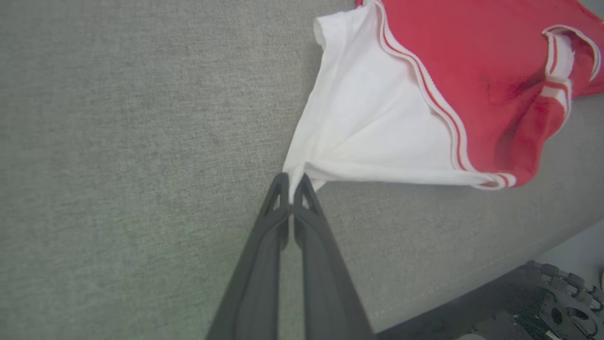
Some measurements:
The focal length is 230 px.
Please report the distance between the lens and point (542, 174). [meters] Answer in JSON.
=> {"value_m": 0.182}
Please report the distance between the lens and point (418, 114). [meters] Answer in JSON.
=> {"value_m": 0.161}
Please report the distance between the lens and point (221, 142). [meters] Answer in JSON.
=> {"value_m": 0.131}
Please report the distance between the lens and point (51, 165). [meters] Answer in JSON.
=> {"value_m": 0.112}
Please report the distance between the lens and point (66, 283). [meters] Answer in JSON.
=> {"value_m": 0.101}
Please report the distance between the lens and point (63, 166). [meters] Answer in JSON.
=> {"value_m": 0.113}
